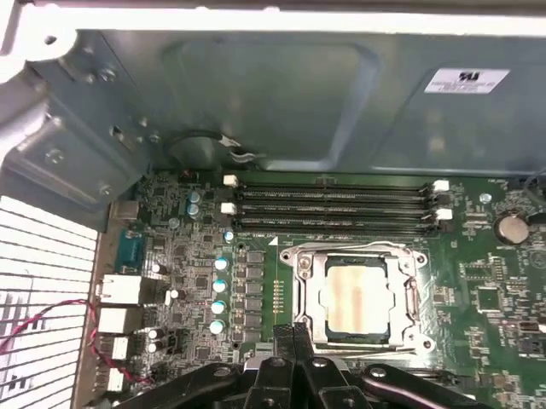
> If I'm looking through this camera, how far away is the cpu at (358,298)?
approx. 8.7 in
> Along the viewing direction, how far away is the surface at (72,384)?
approx. 7.2 in
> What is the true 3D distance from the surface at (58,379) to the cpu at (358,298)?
approx. 6.9 in
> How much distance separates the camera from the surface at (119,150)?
approx. 6.8 in
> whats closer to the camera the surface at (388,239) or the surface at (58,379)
the surface at (58,379)
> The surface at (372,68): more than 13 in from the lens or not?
no
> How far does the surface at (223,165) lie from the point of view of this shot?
approx. 9.8 in
